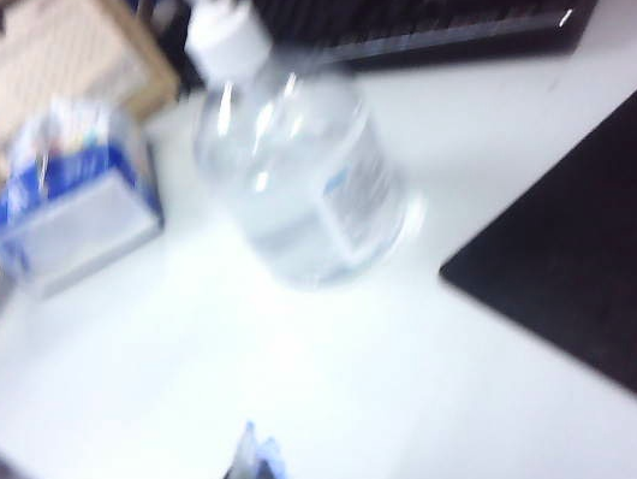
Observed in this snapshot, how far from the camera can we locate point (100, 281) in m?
0.359

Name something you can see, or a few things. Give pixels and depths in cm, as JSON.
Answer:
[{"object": "bottle", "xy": [299, 172], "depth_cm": 22.9}]

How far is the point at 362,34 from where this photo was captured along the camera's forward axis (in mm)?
394

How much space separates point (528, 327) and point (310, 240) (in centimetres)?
9.8

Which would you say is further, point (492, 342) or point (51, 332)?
point (51, 332)

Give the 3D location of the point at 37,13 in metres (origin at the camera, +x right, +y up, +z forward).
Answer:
(-0.243, 0.195, 0.473)

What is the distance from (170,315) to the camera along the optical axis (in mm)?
305

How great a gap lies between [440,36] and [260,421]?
0.863 ft

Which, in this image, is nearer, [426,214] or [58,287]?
[426,214]

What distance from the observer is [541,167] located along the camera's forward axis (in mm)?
274

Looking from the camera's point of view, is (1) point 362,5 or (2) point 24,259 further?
(1) point 362,5

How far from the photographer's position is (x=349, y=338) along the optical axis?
0.243 metres

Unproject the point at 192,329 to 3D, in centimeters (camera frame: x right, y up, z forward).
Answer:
(-6.7, -4.8, 28.8)

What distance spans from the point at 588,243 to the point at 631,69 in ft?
0.426

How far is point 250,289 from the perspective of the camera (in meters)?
0.294

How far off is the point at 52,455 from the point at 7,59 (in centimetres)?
35.9

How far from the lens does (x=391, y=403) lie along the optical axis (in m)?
0.213

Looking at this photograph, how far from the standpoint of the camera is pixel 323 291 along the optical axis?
27.1 centimetres
